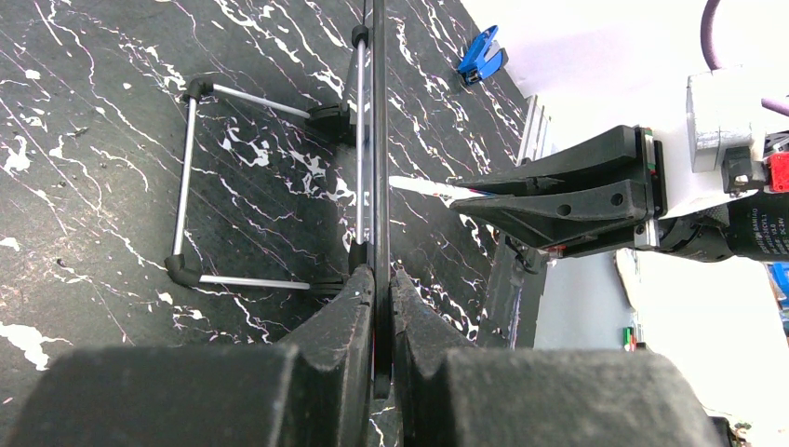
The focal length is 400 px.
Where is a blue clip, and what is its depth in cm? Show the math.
Position in the image: (486, 58)
Edge pixels: (472, 42), (493, 73)
Apparent span = √((493 - 472)² + (73 - 42)²) = 37 px
Physical span ≈ 6.0 cm
Depth = focal length × physical span / apparent span = 400 × 6.0 / 37 = 64.9 cm
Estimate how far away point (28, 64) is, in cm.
23.5
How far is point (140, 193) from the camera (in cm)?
26.0
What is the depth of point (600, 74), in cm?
72.9
